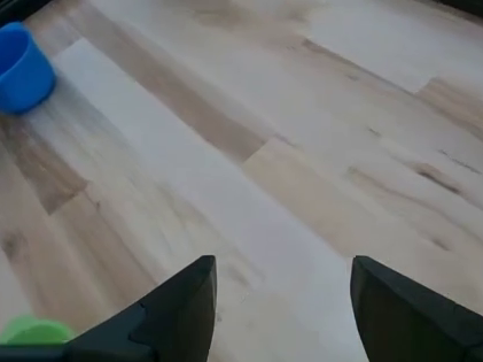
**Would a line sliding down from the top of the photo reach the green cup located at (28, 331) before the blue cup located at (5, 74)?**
no

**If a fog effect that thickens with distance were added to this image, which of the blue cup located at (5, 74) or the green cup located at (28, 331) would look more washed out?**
the blue cup

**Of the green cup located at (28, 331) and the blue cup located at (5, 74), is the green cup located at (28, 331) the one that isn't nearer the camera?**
no

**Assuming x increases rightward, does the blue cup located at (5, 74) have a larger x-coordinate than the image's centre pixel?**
no

